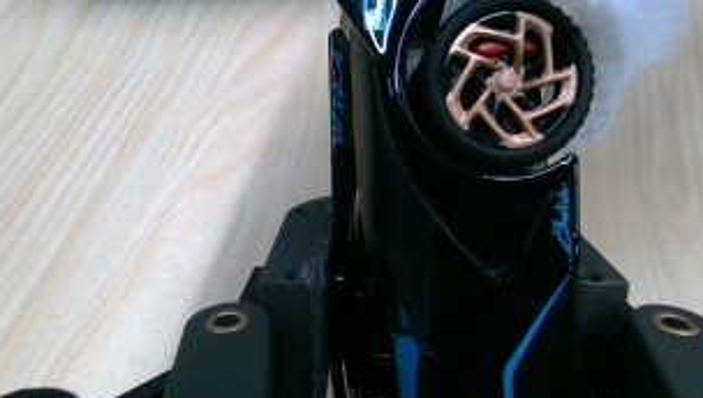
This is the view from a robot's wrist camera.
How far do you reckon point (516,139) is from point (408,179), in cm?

1.5 centimeters

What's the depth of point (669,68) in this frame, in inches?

8.7 inches

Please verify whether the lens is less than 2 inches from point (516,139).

nope

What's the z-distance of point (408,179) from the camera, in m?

0.069 meters

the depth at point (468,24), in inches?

2.5 inches

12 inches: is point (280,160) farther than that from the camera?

nope

